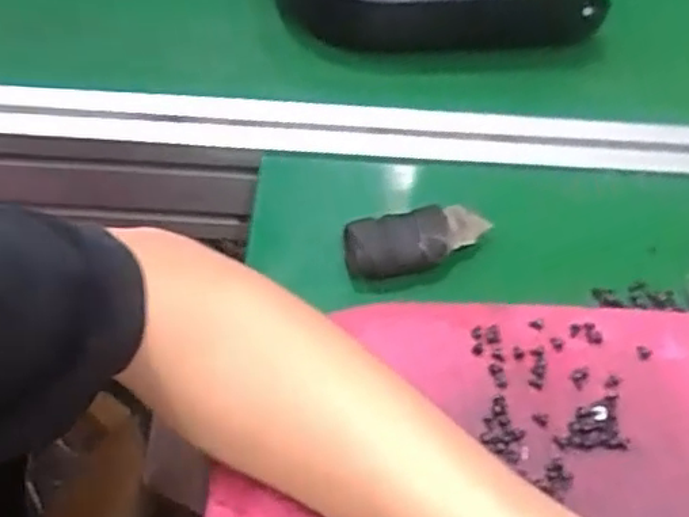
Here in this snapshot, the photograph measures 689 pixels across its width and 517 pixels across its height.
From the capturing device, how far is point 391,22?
490 mm

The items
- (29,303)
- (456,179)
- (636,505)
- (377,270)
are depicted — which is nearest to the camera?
(29,303)

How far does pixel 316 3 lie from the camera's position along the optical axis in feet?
1.57

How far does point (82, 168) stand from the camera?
452 millimetres

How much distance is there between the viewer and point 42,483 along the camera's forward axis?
3.309 feet

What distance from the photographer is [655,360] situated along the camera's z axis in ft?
1.12

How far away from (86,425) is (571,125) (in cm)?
82.9

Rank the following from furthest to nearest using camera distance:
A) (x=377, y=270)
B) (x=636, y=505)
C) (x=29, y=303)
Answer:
(x=377, y=270) > (x=636, y=505) > (x=29, y=303)

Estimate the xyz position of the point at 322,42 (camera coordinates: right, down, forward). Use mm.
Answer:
(-15, -143, 508)

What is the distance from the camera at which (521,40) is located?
510 millimetres

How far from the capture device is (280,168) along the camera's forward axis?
423 mm

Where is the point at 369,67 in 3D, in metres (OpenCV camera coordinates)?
(0.016, -0.123, 0.491)

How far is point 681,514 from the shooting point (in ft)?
0.98

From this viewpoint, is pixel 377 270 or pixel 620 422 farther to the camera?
pixel 377 270

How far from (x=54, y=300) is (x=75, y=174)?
20.8 cm

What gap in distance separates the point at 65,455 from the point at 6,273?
2.678ft

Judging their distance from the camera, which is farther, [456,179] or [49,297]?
[456,179]

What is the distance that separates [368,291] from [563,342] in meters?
0.09

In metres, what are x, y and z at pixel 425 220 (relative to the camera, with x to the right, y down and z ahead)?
(0.040, -0.019, 0.378)

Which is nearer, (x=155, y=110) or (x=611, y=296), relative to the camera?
(x=611, y=296)

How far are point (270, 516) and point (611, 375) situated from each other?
158 mm

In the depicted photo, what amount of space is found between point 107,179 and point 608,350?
0.975 ft

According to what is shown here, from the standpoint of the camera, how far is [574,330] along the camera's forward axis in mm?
348
